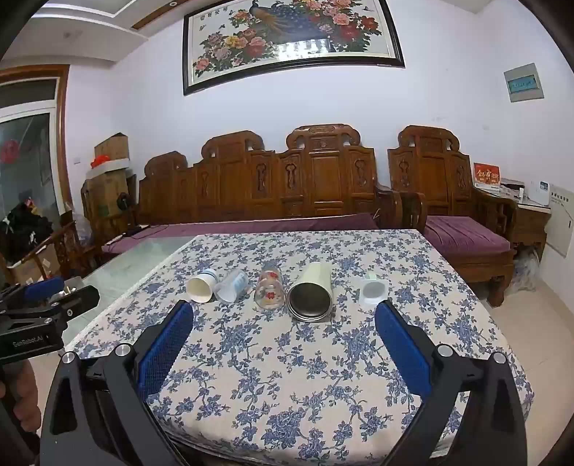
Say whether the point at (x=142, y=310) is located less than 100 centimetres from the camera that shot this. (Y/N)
Y.
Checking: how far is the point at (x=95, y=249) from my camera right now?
From the lens, the point at (x=95, y=249) is about 144 centimetres away.
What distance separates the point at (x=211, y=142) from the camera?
By my estimate, the point at (x=211, y=142) is 164 centimetres from the camera.
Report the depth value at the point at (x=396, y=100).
The scene depth at the point at (x=396, y=100) is 129 centimetres.
